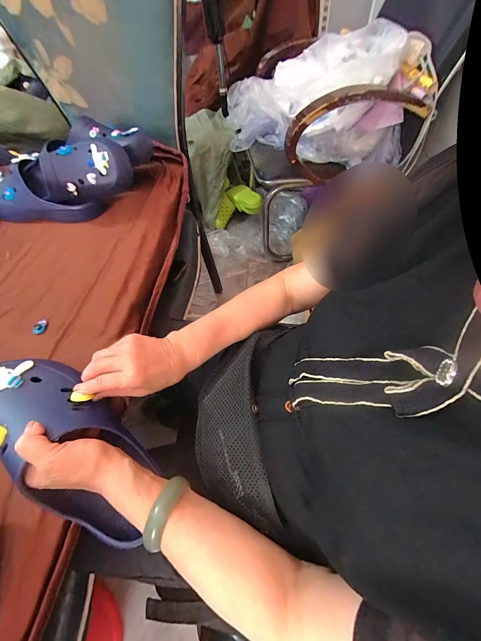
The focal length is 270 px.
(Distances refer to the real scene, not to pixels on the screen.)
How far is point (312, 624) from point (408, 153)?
123.6 centimetres

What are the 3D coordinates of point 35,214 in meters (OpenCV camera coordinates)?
(-0.452, -0.233, 0.598)

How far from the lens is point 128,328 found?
1.447 feet

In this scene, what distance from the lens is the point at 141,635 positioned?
2.211 feet

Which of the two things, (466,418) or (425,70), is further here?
(425,70)

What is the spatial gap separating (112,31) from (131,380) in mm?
796

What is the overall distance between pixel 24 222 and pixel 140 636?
1.039m

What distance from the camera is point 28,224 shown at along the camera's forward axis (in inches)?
24.22

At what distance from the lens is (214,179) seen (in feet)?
4.397

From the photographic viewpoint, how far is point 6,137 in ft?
3.262

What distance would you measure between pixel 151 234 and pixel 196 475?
1.577 feet

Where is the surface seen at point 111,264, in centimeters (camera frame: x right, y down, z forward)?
(-24.9, -10.9, 52.4)

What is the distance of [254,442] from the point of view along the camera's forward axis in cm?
29.7

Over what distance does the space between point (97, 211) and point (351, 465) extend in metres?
0.686

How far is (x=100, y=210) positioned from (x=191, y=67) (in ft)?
4.993

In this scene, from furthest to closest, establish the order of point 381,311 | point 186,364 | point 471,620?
1. point 186,364
2. point 381,311
3. point 471,620

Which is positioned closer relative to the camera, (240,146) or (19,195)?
(19,195)

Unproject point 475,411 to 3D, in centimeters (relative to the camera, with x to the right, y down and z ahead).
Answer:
(13.6, 5.3, 15.7)

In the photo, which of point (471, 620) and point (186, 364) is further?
point (186, 364)

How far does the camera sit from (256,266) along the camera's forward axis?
4.328 feet

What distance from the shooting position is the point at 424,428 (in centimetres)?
17.1

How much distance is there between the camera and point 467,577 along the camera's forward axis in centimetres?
14.0

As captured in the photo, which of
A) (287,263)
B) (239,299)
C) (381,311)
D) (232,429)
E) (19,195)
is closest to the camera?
(381,311)
